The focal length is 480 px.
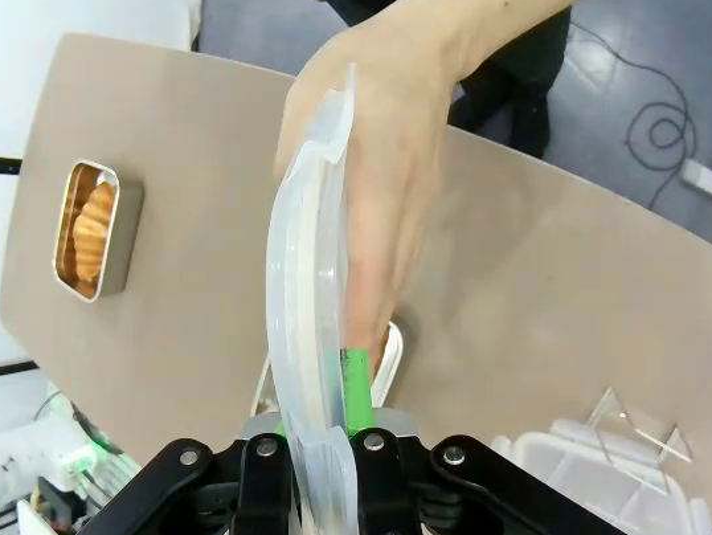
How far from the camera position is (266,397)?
0.549 metres

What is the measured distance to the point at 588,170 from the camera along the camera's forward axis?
117.7cm

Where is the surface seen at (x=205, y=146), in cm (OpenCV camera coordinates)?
(-18.6, -15.1, 56.8)

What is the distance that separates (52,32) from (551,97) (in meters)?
1.463

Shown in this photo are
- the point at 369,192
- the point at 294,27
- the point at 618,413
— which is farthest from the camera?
the point at 294,27

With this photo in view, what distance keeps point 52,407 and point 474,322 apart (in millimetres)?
971

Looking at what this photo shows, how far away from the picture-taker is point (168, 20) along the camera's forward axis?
153.1 cm

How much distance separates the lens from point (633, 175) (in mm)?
1128

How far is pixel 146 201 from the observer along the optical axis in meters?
0.613

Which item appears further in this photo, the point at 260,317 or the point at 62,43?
the point at 62,43

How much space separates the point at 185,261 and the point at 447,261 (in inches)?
13.01

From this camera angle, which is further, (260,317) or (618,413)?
(260,317)

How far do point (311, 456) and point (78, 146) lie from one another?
0.754 metres

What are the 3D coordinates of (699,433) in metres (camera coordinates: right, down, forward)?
(0.336, 0.158, 0.364)

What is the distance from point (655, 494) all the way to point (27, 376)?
2.101 meters

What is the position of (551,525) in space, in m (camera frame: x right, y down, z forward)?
(0.038, 0.049, 0.078)

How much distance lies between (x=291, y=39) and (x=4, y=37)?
924mm

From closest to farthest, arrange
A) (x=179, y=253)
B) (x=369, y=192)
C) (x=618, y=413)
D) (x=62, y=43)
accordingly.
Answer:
(x=369, y=192), (x=618, y=413), (x=179, y=253), (x=62, y=43)

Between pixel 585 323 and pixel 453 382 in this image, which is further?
pixel 453 382

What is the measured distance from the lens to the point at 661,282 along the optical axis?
382mm

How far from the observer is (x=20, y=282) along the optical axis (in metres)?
0.766

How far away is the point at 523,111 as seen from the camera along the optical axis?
3.644 ft

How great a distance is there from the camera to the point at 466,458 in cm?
10.0
